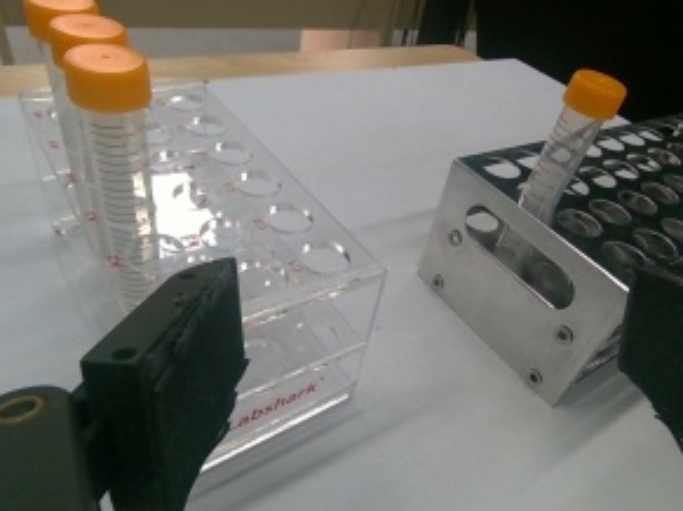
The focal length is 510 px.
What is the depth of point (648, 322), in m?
0.09
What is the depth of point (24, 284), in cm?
22.7
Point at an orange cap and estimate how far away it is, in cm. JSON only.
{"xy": [597, 92], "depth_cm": 18.7}
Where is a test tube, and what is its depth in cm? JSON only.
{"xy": [109, 85], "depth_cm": 13.2}
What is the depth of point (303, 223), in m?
0.18
